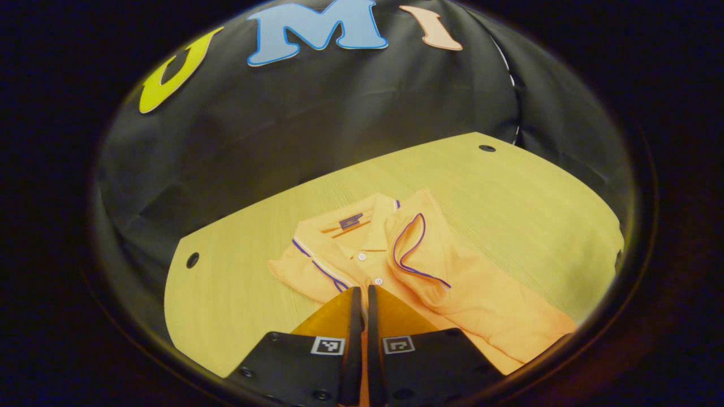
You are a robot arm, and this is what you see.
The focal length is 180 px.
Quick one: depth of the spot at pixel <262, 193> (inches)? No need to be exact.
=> Around 18 inches
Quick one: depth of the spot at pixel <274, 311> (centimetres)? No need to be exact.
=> Around 18 centimetres
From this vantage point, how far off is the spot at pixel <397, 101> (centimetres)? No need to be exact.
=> Around 45 centimetres
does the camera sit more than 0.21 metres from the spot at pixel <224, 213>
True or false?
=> True
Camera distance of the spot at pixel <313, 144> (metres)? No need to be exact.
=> Around 0.45 metres
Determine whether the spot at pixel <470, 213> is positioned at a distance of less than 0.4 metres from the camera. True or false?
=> True
